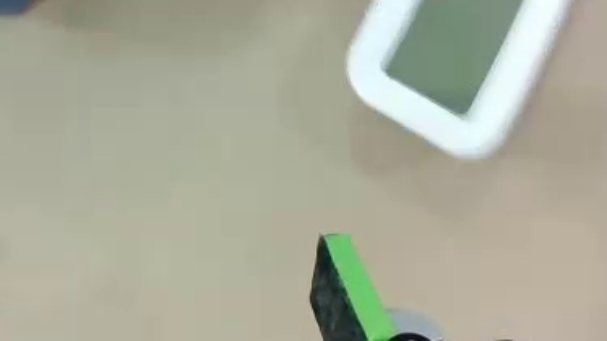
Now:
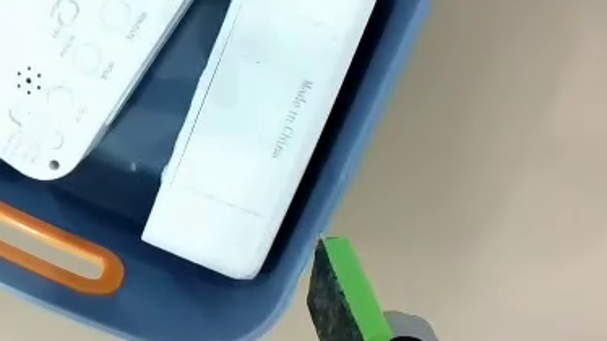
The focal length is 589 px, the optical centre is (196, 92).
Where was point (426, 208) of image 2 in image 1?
[175, 8]
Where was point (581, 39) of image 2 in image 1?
out of view
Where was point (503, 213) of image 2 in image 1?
[257, 24]
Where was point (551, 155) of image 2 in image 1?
out of view
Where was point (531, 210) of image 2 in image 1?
[291, 26]
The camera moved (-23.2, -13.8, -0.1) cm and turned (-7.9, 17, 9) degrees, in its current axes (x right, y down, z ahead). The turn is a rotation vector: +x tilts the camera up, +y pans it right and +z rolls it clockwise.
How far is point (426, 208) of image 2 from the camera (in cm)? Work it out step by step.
Same point in image 1: (175, 8)
Lens distortion: too large to triangulate
Estimated depth ~ 28.9 cm
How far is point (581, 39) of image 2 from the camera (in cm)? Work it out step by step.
Same point in image 1: out of view, so can't triangulate
Estimated depth ~ 26.6 cm
